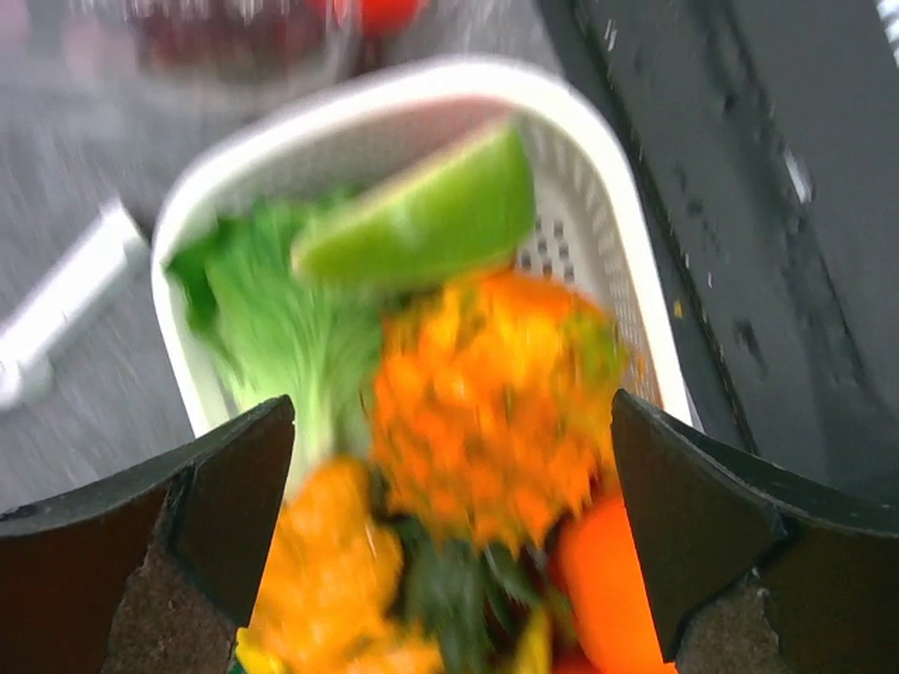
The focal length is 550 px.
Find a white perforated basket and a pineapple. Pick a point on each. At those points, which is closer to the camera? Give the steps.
White perforated basket: at (370, 127), depth ≈ 24.0 cm
Pineapple: at (497, 379), depth ≈ 17.6 cm
Depths: 17.6 < 24.0
Closer to the camera: pineapple
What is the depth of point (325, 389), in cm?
25.3
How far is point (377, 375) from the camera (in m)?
0.211
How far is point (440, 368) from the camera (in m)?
0.183
